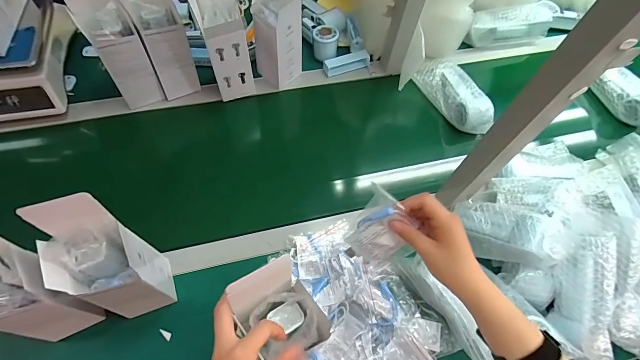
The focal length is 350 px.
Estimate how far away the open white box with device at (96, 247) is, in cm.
44.0
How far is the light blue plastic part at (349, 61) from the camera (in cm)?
77.6
